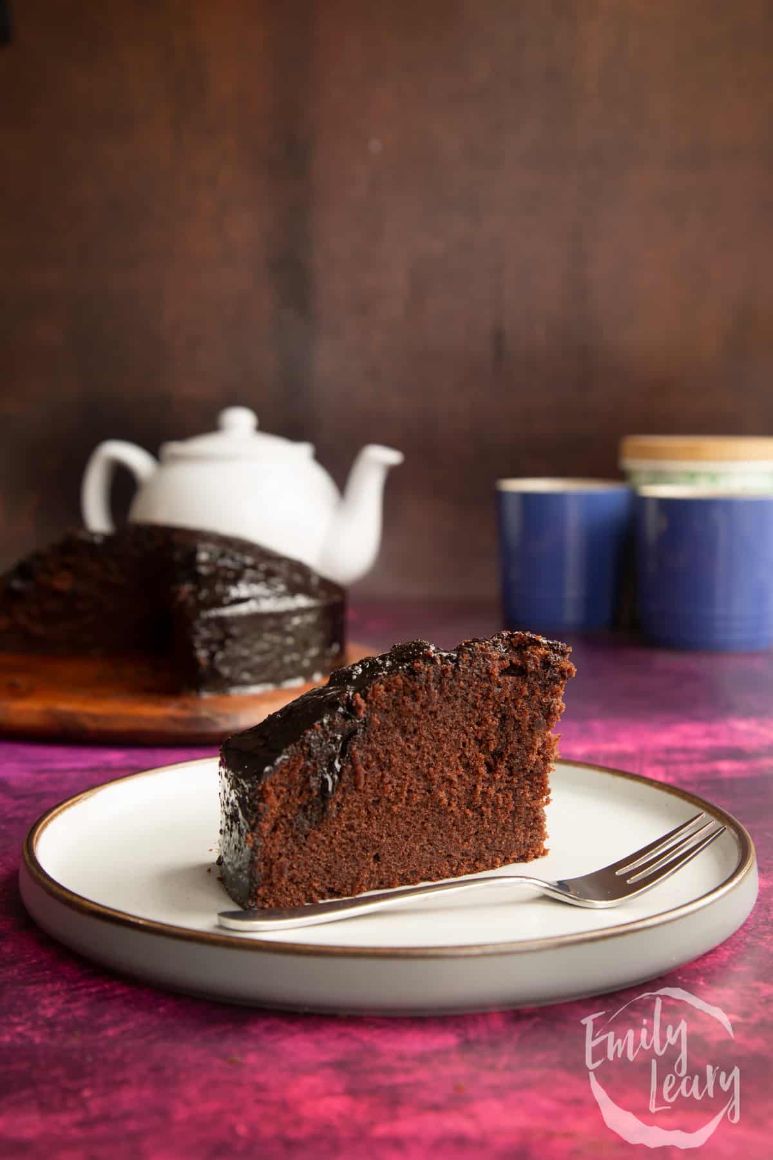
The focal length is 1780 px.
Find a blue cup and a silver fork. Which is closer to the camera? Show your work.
Blue cup: at (562, 552), depth ~ 99.1 cm
Silver fork: at (562, 890), depth ~ 55.6 cm
Depths: 55.6 < 99.1
Answer: silver fork
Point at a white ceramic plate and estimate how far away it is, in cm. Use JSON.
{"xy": [397, 956], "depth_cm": 50.8}
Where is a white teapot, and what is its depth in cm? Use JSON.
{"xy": [250, 493], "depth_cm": 96.7}
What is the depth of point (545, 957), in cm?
51.4
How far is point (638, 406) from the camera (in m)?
1.110
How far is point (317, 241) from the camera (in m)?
1.110
